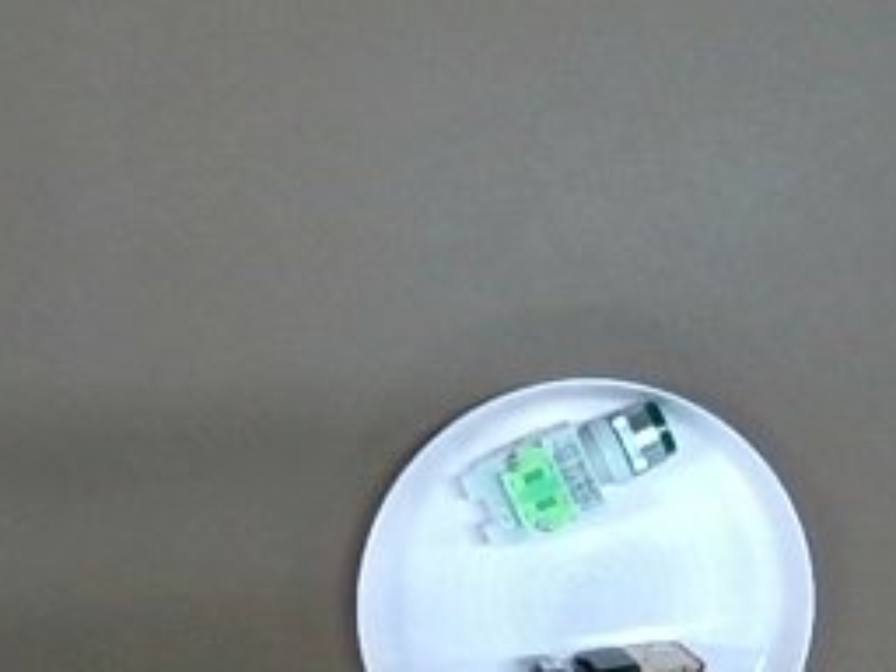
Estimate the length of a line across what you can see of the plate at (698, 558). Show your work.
True size ~ 18.5 cm
Edges: (358, 603), (813, 603)
Size in pixels = 813 - 358 = 455 px
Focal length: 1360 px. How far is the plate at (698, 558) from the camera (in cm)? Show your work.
Depth = focal length * true size / size in pixels = 1360 * 18.5 / 455 = 55.3 cm
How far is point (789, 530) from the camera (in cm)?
55.0
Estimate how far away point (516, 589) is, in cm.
55.9
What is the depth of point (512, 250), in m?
0.550
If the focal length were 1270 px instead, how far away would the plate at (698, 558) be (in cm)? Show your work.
Depth = focal length * true size / size in pixels = 1270 * 18.5 / 455 = 51.6 cm
